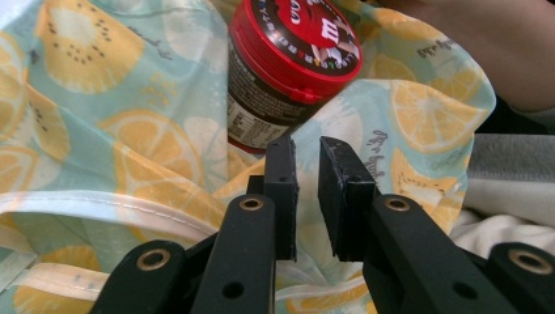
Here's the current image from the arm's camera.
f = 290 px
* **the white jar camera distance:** no white jar in view
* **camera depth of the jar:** 4.7 inches
